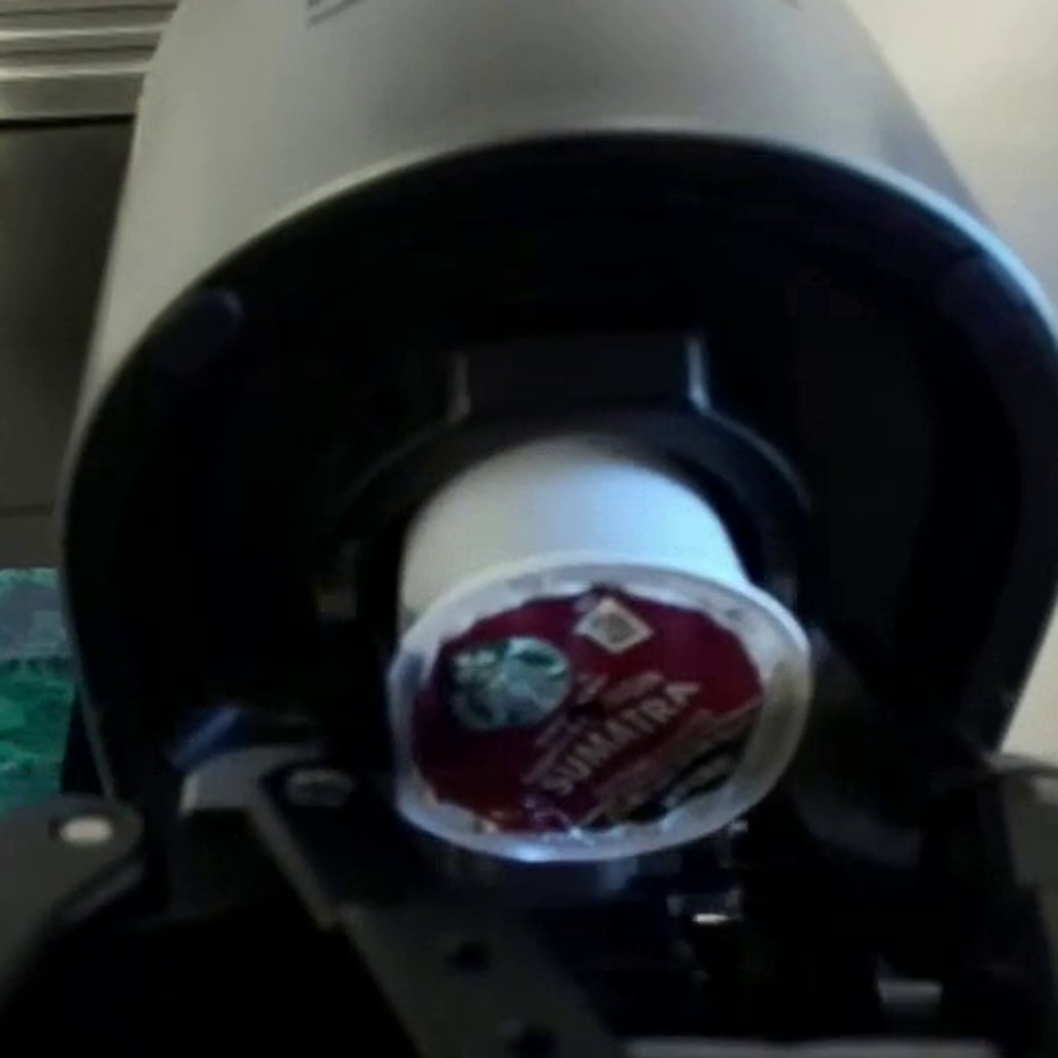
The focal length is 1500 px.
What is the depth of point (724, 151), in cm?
14.0
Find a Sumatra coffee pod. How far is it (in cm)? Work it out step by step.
Pixel: (602, 677)
Edge pixels: (599, 441), (599, 859)
Span in the image = 859 − 441 = 418 px
Physical span ≈ 4.5 cm
Distance = focal length × physical span / span in the image = 1500 × 4.5 / 418 = 16.1 cm
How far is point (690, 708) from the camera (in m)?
0.150
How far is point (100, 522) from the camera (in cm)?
17.2
